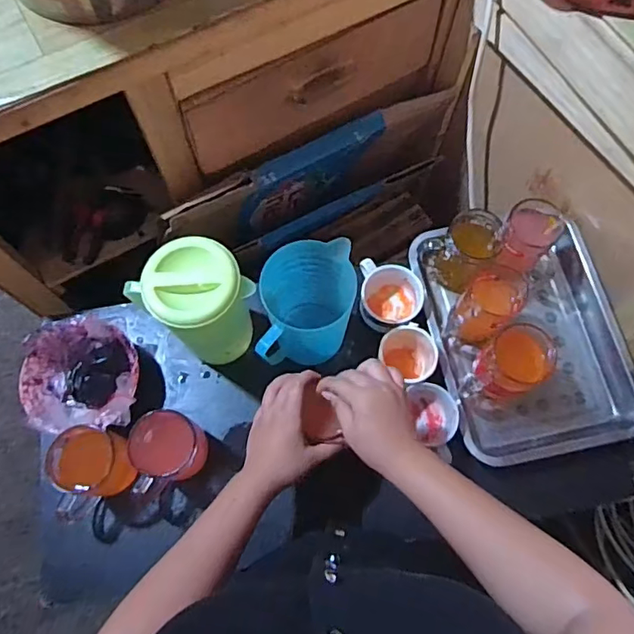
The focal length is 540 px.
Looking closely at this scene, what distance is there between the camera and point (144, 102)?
25.63 inches

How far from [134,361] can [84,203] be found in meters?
0.288

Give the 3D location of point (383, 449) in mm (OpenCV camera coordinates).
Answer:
(67, 135, 548)

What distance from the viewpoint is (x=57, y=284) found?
2.799 ft

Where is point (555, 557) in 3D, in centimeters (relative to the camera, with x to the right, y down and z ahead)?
(20.0, 20.2, 45.1)

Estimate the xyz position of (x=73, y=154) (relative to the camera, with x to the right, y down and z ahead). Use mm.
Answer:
(-371, -247, 817)

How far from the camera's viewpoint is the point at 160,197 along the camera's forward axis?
0.885m

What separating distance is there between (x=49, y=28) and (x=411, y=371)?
614mm

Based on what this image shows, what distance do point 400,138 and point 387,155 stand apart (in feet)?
0.126

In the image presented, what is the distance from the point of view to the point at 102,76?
0.597m

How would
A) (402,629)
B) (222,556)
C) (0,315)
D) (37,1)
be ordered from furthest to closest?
1. (0,315)
2. (402,629)
3. (37,1)
4. (222,556)

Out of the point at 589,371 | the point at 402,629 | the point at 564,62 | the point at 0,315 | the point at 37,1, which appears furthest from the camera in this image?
the point at 0,315

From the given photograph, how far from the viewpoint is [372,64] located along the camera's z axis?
0.773m

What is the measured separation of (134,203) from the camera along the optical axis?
872 millimetres

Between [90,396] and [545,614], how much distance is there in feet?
1.908

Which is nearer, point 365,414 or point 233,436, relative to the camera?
point 365,414

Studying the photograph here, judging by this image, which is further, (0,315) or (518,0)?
(0,315)

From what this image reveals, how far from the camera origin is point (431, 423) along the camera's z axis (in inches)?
29.26

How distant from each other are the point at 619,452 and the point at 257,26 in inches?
28.31

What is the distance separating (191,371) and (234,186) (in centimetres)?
27.0

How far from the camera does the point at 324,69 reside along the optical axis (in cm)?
73.3

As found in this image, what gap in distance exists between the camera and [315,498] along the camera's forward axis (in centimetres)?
73.3
